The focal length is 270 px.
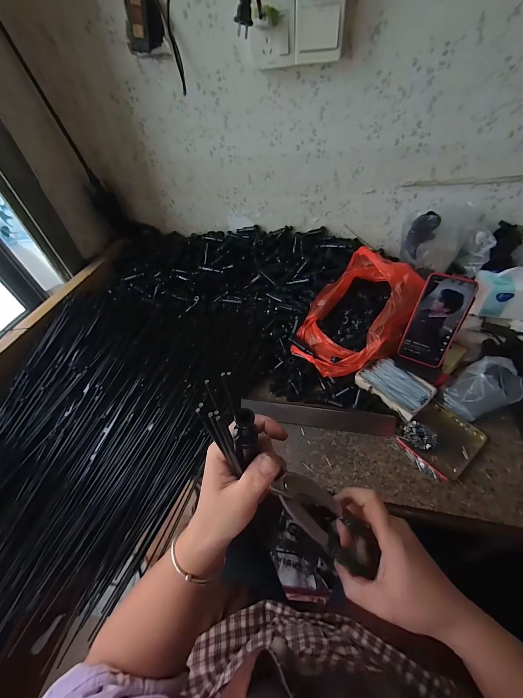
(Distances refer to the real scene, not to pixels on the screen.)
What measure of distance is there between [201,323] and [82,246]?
44.7 cm

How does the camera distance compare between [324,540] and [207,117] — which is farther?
[207,117]

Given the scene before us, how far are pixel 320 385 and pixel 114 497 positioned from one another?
0.421 m

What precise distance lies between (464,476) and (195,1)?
0.989 meters

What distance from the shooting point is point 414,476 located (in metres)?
0.443

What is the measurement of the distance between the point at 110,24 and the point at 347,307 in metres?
0.781

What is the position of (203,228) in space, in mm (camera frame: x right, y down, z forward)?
(-182, -380, 856)

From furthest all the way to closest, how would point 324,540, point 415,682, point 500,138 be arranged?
point 500,138, point 415,682, point 324,540

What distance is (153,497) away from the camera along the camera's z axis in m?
0.451

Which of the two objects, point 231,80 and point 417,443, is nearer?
point 417,443

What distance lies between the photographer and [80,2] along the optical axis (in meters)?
0.555

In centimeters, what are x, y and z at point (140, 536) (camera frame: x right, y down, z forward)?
(-19.0, 29.4, 42.6)

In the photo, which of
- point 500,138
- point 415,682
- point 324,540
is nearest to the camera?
point 324,540

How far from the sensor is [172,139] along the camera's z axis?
69.7 cm

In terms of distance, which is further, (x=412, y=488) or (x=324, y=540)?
(x=412, y=488)

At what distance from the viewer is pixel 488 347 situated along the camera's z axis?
23.21 inches

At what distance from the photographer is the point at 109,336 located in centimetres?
62.3

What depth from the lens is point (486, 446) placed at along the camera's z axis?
46.9 centimetres

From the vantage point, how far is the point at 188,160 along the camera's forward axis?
0.727 meters

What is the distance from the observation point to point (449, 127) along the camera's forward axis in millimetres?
583

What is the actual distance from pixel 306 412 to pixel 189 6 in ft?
2.697

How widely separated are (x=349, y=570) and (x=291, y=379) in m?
0.370

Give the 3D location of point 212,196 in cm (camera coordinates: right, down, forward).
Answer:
(-14.3, -44.0, 78.6)
